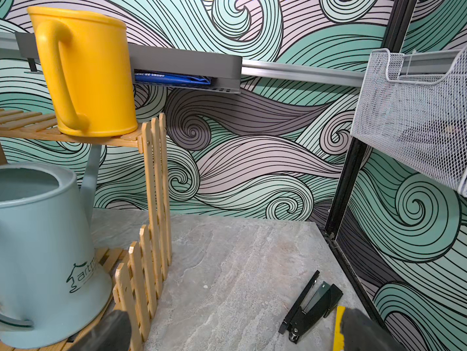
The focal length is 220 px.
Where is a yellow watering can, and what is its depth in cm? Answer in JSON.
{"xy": [82, 38], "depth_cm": 22.8}
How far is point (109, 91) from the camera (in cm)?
25.8
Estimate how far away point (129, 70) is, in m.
0.28
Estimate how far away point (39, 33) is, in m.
0.20
